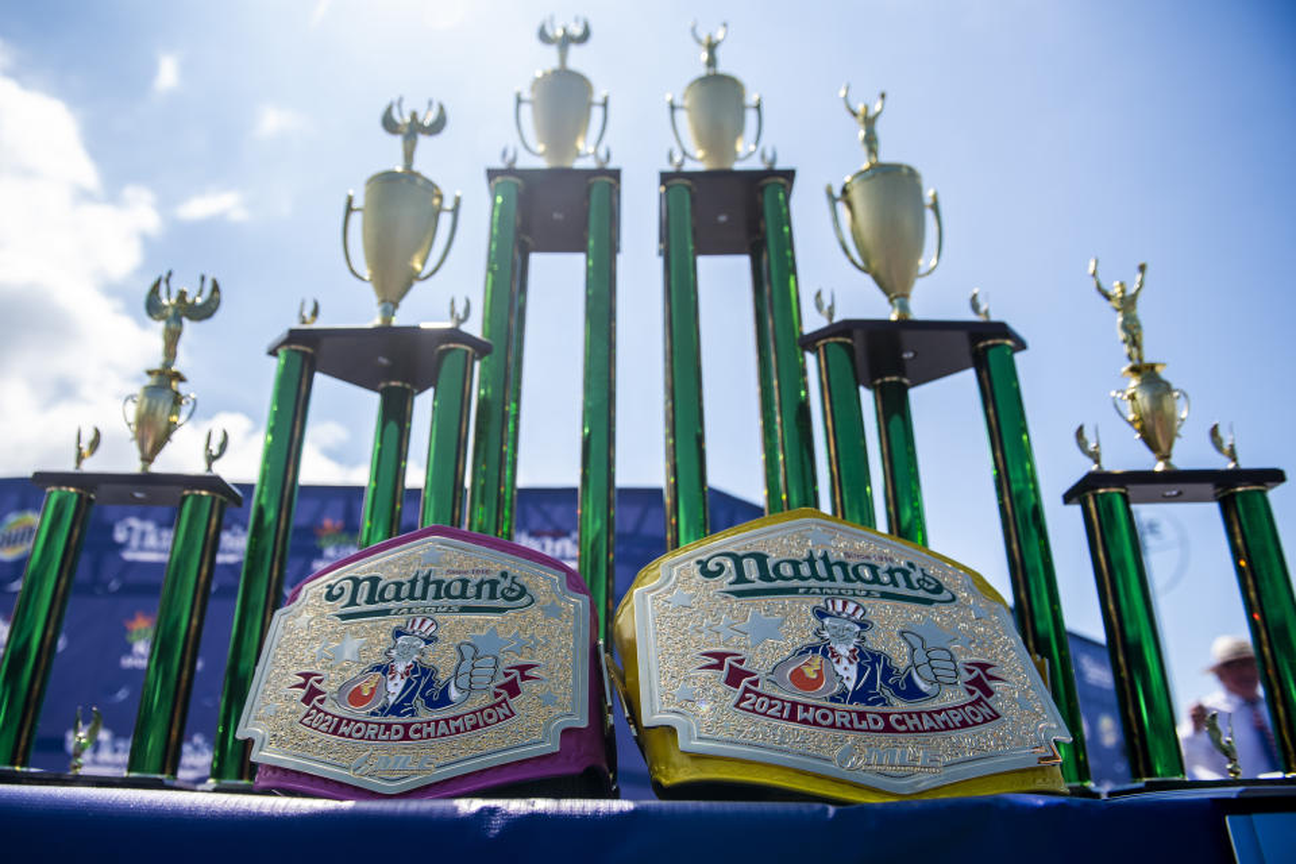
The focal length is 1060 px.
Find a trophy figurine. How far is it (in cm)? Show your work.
Pixel: (884, 213)
Edges: (847, 84), (909, 316)
Size in the image = sqrt((909 - 847)^2 + (316 - 84)^2) = 240 px
Actual size: about 33.0 cm
Depth = focal length * actual size / size in the image = 1060 * 33.0 / 240 = 145.8 cm
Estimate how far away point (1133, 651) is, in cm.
118.0
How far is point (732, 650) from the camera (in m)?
0.826
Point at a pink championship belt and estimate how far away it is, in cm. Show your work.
Pixel: (432, 677)
Edges: (251, 690), (600, 666)
Size in the image = sqrt((600 - 251)^2 + (690 - 666)^2) = 350 px
Actual size: about 28.2 cm
Depth = focal length * actual size / size in the image = 1060 * 28.2 / 350 = 85.4 cm
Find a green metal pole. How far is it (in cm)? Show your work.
Pixel: (600, 400)
Edges: (600, 635), (604, 177)
Size in the image = sqrt((604 - 600)^2 + (635 - 177)^2) = 458 px
Actual size: about 63.4 cm
Depth = focal length * actual size / size in the image = 1060 * 63.4 / 458 = 146.7 cm
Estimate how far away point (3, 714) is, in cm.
119.7
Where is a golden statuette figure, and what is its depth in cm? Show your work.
Pixel: (398, 215)
Edges: (382, 323), (428, 101)
Size in the image = sqrt((428 - 382)^2 + (323 - 101)^2) = 227 px
Actual size: about 30.9 cm
Depth = focal length * actual size / size in the image = 1060 * 30.9 / 227 = 144.3 cm
